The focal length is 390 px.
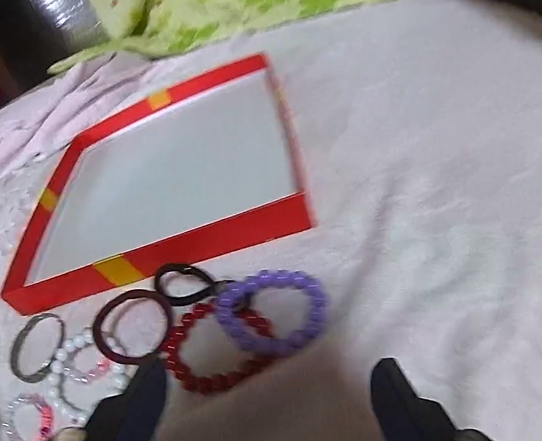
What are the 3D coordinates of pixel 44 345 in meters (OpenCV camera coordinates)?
(-0.178, 0.094, 0.255)

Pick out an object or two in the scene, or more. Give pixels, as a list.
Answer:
- dark red bracelet (208, 386)
- purple bead bracelet (309, 300)

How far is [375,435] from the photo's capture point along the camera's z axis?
15.1 centimetres

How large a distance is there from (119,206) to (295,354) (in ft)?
0.75

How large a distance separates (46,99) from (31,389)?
22.79 inches

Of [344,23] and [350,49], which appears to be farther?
[344,23]

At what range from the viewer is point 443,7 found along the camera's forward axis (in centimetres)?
50.5

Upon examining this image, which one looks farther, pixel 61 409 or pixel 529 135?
pixel 529 135

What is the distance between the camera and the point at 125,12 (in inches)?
32.19

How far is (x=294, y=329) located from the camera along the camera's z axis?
0.653ft

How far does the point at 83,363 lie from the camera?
0.753 ft

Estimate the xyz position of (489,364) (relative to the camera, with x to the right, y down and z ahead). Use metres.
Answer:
(0.104, 0.065, 0.153)

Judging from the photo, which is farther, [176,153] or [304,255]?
[176,153]

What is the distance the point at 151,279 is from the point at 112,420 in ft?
0.62

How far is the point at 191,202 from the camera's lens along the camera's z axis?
30.3cm

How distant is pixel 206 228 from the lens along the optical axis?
23.5 centimetres

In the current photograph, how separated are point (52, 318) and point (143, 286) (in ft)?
0.31

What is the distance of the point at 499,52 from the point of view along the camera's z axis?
0.36 meters
